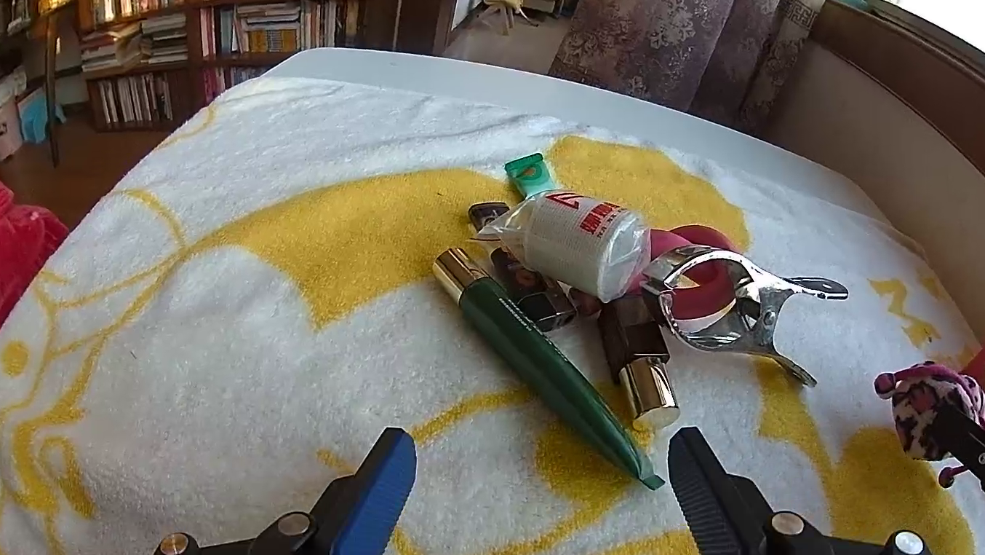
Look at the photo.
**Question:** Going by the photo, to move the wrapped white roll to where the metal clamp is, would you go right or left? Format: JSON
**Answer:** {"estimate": "right"}

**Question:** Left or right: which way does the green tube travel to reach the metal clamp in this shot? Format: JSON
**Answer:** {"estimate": "right"}

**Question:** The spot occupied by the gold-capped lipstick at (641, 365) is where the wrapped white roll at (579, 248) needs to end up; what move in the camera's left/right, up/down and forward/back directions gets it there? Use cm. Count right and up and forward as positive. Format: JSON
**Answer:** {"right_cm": 2.4, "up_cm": -4.3, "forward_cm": 0.6}

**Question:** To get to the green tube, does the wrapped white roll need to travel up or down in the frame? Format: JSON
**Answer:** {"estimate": "down"}

